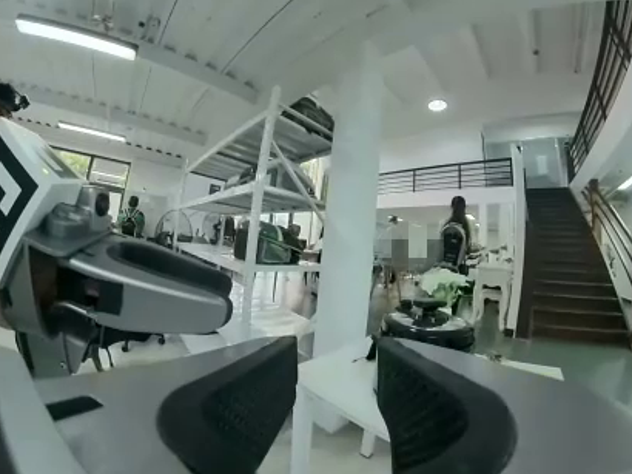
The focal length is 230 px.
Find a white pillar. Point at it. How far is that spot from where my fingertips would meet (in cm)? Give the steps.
Where the fingertips would meet: pixel (322, 334), depth: about 10.7 cm
White pillar: pixel (353, 196), depth: about 136.9 cm
Ahead = object depth - fingertip depth = 136.9 - 10.7 = 126.2 cm
Right of the fingertips: about 10.3 cm
Down from the fingertips: about -21.8 cm
Straight-line distance = sqrt(ahead^2 + right^2 + down^2) = sqrt(126.2^2 + 10.3^2 + (-21.8)^2) = 128.5 cm
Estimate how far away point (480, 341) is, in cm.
214.4
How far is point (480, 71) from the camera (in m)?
5.423
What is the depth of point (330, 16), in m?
1.498
